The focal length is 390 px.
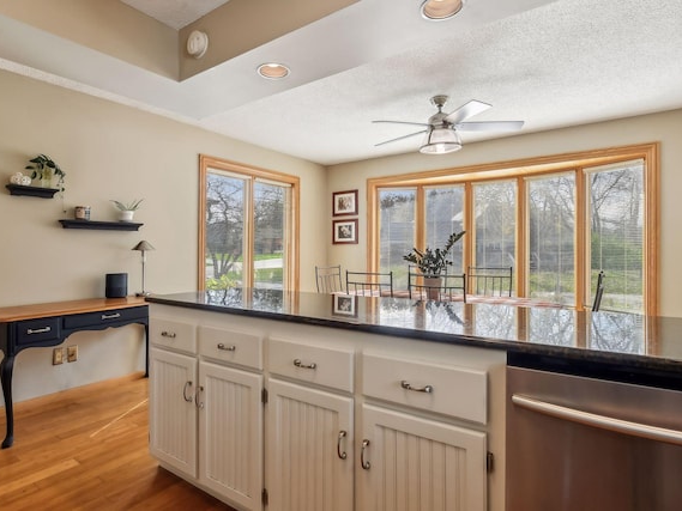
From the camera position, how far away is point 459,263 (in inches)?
200

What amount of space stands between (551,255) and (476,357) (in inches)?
157

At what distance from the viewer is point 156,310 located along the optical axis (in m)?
1.98

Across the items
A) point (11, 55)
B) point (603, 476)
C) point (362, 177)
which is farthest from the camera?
point (362, 177)

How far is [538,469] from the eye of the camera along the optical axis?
3.39ft

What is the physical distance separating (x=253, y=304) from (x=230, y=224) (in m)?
3.03

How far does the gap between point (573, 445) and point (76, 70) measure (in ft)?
9.90

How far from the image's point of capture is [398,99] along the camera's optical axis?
3.40 m

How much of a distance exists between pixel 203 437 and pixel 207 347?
41 centimetres

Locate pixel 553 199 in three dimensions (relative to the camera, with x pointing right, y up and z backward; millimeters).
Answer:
(2447, 652, -4538)

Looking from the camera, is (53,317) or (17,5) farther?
(53,317)

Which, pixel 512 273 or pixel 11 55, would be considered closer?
pixel 11 55

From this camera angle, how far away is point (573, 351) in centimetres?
99

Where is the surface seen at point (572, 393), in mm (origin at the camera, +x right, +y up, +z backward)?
(582, -347, -991)

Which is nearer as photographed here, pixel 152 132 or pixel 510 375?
pixel 510 375

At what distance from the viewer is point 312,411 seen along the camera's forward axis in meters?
1.41

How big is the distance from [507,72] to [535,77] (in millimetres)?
252

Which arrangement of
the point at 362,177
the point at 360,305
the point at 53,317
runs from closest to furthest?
the point at 360,305 → the point at 53,317 → the point at 362,177

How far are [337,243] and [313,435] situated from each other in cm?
456

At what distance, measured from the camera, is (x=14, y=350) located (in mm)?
2345

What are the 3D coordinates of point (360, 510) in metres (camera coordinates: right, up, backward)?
(0.06, -0.86, -1.31)

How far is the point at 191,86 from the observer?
258 cm

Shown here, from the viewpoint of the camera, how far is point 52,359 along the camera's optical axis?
300cm
